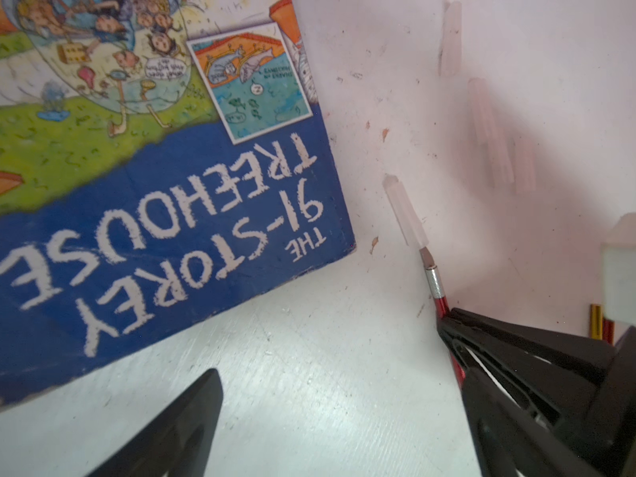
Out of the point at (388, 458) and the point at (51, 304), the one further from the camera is the point at (388, 458).
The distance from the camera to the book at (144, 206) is 0.10 m.
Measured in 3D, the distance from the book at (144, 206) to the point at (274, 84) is 0.07 m.
